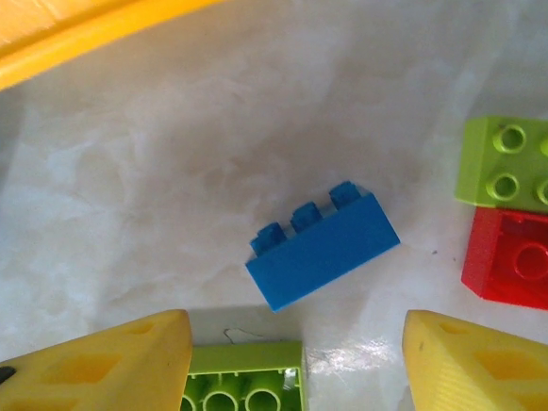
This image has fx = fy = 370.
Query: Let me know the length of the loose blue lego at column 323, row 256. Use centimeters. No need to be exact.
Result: 5 cm
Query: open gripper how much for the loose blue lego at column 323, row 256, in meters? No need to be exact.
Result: 0.03 m
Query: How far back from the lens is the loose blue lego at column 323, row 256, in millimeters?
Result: 120 mm
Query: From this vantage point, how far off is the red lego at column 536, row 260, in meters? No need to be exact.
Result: 0.13 m
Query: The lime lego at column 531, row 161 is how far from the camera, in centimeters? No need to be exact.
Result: 12 cm
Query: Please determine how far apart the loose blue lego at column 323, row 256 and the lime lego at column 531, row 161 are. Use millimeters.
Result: 77 mm
